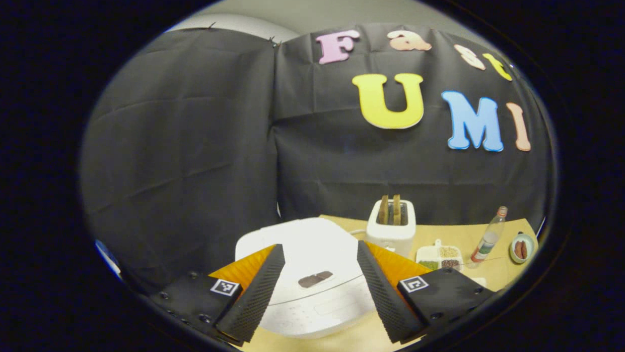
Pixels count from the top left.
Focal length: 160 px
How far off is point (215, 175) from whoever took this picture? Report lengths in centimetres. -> About 69.6 centimetres
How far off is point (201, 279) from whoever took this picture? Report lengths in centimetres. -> About 6.5 centimetres
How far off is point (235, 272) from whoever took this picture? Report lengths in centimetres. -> About 9.1 centimetres
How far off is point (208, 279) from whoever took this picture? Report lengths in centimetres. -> About 6.7 centimetres
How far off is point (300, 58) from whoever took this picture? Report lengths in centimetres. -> About 80.6 centimetres
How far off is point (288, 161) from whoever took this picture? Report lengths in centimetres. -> About 97.0 centimetres
